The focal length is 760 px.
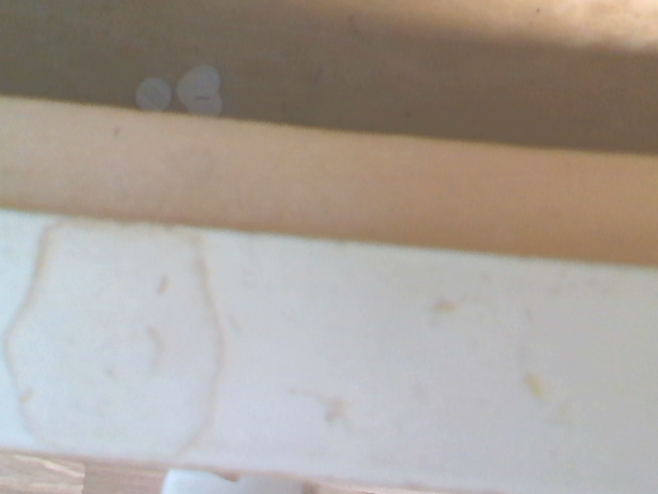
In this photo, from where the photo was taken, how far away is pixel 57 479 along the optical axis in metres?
0.91

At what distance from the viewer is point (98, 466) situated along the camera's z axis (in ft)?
2.95

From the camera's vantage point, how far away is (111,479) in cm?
90.1

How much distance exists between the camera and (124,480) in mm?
900

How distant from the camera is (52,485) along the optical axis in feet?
2.97

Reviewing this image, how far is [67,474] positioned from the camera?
35.60 inches
